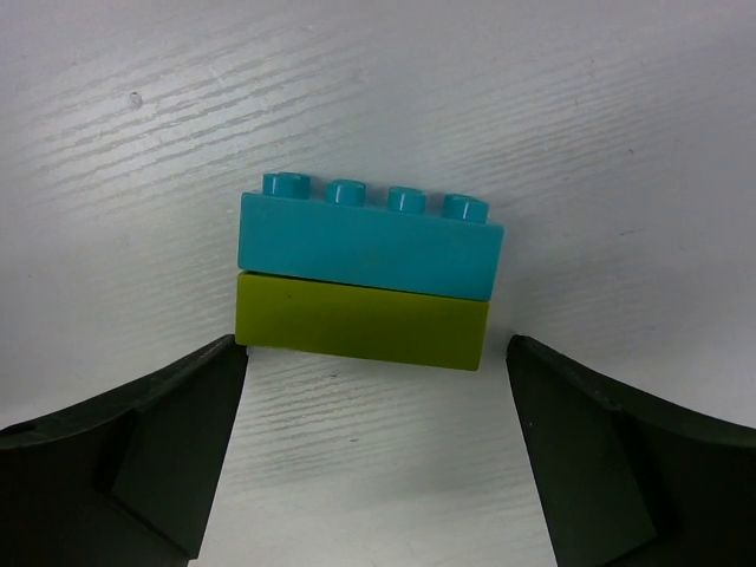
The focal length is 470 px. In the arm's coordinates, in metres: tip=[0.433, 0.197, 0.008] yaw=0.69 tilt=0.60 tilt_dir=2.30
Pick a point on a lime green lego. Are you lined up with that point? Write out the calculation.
Lime green lego: pixel (308, 315)
Where the gripper would land if lowered vertically: (374, 344)
Offset right in the picture: about -0.015 m
Offset up in the picture: about 0.019 m
Picture right, in the arm's axes = (cos(yaw), sin(yaw)) = (cos(0.69), sin(0.69)) = (0.771, 0.637)
Picture up, in the arm's axes = (-sin(yaw), cos(yaw)) = (-0.637, 0.771)
Move = offset right * picture right + offset up * picture up = -0.015 * (0.771, 0.637) + 0.019 * (-0.637, 0.771) = (-0.024, 0.005) m
New position = tip + move = (0.433, 0.197) + (-0.024, 0.005) = (0.409, 0.202) m
Distance to move = sqrt((-0.024)^2 + 0.005^2) = 0.025 m
Lined up (within 0.02 m)? 0.025 >= 0.02, so no
